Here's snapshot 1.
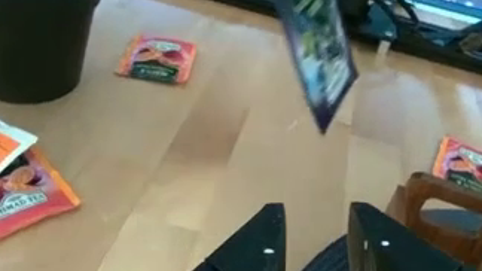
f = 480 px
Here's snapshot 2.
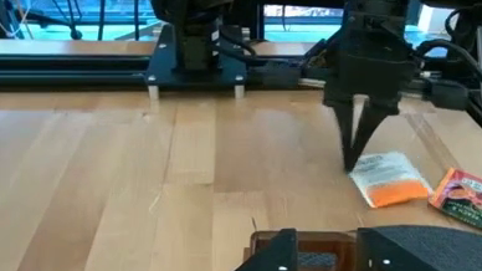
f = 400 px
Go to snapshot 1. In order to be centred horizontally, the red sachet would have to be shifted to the right.
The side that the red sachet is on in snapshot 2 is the right.
